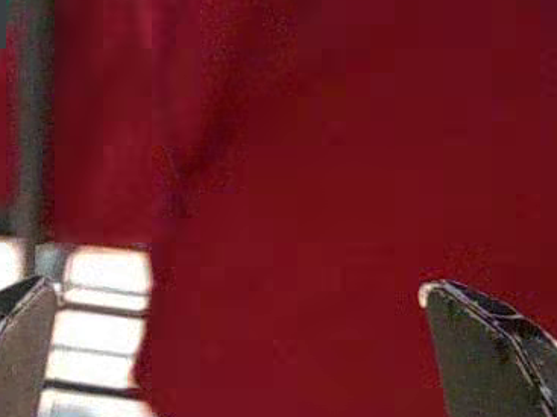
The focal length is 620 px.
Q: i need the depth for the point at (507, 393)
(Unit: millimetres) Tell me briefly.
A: 87 mm from the camera.
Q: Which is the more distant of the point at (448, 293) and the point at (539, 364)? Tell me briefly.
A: The point at (448, 293) is the more distant one.
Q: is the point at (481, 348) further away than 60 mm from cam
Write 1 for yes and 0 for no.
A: 1
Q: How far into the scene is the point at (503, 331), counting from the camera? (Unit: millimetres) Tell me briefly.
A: About 91 mm from the camera.
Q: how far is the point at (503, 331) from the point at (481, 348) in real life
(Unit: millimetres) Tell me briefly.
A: I'd say 5 mm.
